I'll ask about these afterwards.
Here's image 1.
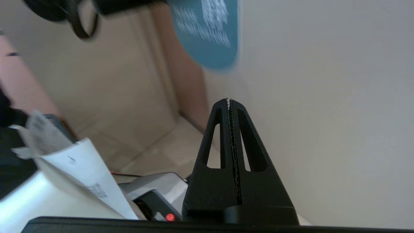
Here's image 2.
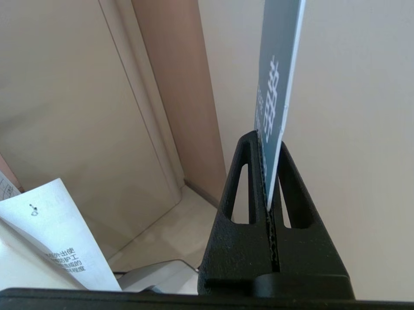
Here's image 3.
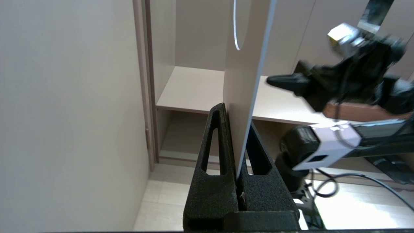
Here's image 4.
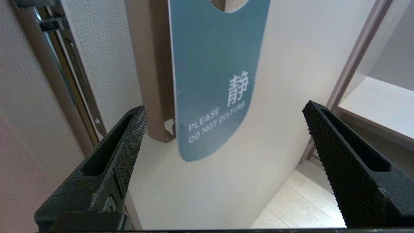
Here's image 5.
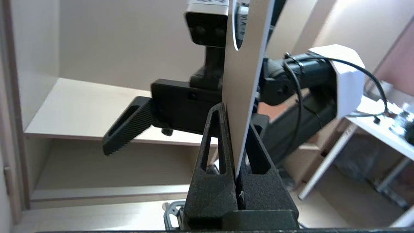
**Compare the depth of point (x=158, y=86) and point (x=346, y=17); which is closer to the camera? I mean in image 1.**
point (x=346, y=17)

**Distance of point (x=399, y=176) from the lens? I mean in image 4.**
74 mm

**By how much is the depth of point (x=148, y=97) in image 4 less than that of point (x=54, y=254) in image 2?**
55 mm

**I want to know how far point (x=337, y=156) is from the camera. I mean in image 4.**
92 mm

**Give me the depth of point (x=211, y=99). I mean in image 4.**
144 mm

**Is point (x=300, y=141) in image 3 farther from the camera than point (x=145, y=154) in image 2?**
nope

